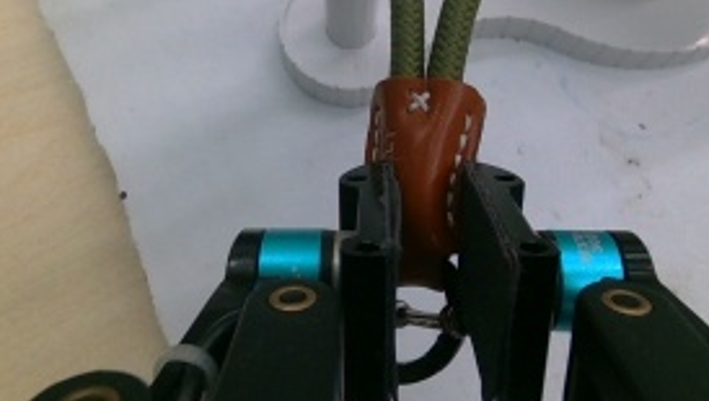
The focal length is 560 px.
The surface at (601, 275) is it farther from camera than the surface at (169, 42)? Write 1 for yes and 0 for no.
0
What's the as-the-crow-flies distance from the surface at (622, 151) to the surface at (565, 45)? I need it in metres.
0.050 meters.
how far apart the surface at (115, 254) and the surface at (663, 337)
I need it in metres.
0.216 meters.
what depth is the surface at (565, 45) at
I need it in metres.
0.232 meters.
